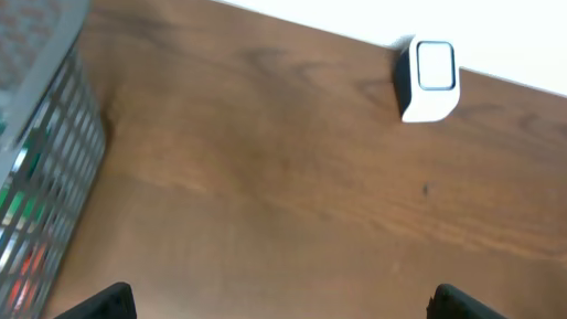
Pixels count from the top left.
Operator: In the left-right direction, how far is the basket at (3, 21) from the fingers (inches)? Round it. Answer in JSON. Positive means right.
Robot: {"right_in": -11}
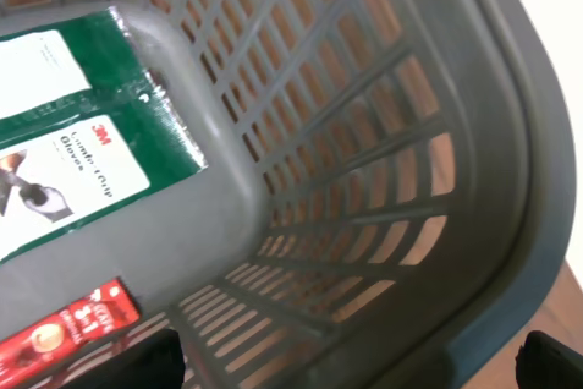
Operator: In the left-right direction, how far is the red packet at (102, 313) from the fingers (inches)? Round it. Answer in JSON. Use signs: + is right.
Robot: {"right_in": -7}
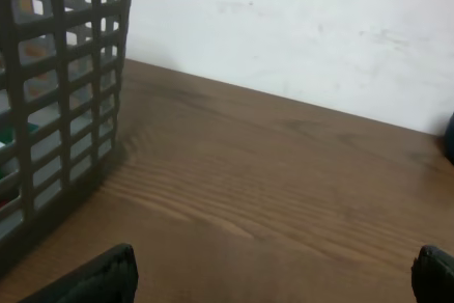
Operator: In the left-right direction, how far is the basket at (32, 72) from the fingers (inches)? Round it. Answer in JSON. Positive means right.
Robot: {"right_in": -5}
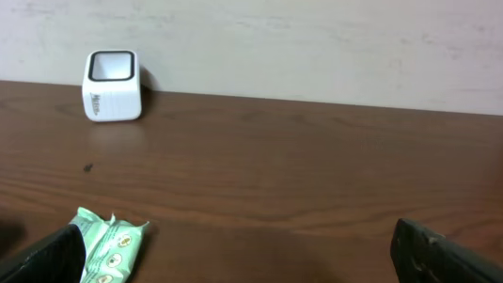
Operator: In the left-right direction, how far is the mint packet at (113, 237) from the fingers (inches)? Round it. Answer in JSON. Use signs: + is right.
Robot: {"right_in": -4}
